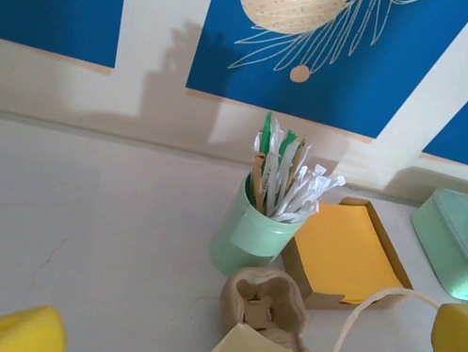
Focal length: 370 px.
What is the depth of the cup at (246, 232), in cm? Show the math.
Real span ≈ 9.4 cm
Opposite edges: (226, 216), (276, 256)
Span in the image = sqrt((276 - 226)^2 + (256 - 216)^2) = 64 px
Depth = focal length * real span / span in the image = 370 * 9.4 / 64 = 54.3 cm
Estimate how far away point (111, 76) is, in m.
0.644
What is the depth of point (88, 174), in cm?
62.6
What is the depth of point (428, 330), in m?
0.657
